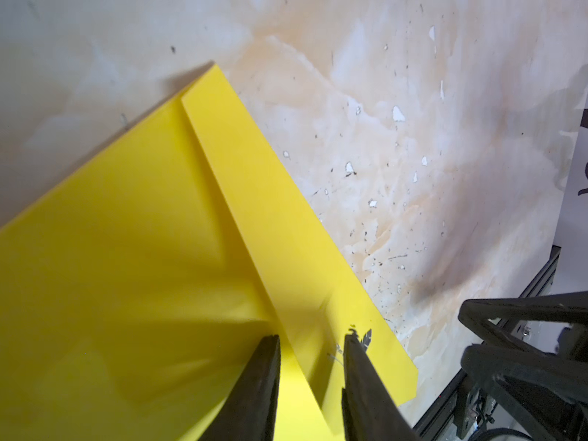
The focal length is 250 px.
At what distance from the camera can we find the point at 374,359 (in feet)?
0.469

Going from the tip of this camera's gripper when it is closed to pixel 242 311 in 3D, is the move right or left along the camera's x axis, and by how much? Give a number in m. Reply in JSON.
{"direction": "left", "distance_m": 0.023}

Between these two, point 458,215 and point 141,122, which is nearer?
point 141,122

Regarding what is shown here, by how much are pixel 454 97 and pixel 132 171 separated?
16.7cm

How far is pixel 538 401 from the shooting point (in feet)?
0.418

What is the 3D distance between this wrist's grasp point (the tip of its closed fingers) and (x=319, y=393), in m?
0.025

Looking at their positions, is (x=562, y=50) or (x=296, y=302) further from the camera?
(x=562, y=50)

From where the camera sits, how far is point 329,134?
9.5cm

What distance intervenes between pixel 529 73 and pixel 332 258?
0.810 feet

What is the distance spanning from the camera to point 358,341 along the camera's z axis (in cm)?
8.9

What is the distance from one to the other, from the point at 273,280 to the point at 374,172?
0.066 meters

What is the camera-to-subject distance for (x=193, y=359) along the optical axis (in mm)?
82

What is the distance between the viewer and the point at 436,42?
120 millimetres

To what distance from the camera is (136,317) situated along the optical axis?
70mm

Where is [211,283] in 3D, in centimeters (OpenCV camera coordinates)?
(-2.6, 1.8, 8.0)

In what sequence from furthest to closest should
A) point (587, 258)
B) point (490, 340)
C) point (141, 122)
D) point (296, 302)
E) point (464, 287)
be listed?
point (587, 258) → point (464, 287) → point (490, 340) → point (296, 302) → point (141, 122)

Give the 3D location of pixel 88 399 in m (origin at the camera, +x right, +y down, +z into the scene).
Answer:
(-0.053, 0.044, 0.069)

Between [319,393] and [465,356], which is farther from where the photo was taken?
[465,356]

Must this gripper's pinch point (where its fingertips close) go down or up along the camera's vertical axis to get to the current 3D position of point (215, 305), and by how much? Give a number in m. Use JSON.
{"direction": "up", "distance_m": 0.021}

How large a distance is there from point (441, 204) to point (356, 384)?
0.132 metres

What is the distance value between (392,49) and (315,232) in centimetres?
8.3

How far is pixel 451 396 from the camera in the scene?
0.253 meters

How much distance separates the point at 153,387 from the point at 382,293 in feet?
0.373

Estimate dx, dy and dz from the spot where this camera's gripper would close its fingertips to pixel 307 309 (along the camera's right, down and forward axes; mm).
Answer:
(1, -13, 6)

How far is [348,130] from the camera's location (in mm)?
100

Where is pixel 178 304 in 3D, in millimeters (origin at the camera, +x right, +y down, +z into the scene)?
(-34, 23, 76)

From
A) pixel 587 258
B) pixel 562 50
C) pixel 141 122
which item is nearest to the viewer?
pixel 141 122
